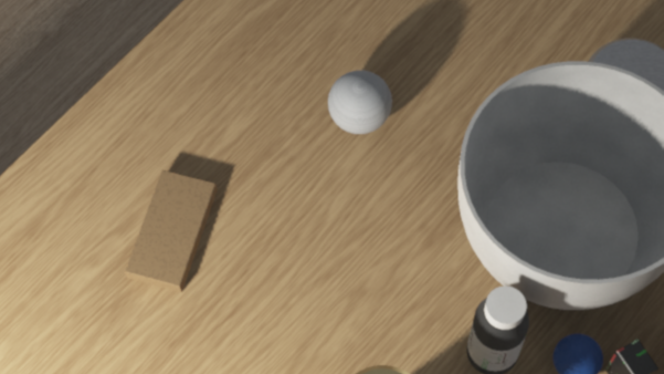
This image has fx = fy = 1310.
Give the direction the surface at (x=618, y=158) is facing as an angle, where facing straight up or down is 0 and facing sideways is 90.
67°
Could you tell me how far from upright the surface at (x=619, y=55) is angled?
90°
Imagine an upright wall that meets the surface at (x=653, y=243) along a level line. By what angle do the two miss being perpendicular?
67°
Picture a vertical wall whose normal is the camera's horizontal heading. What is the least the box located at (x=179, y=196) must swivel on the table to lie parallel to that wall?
74°
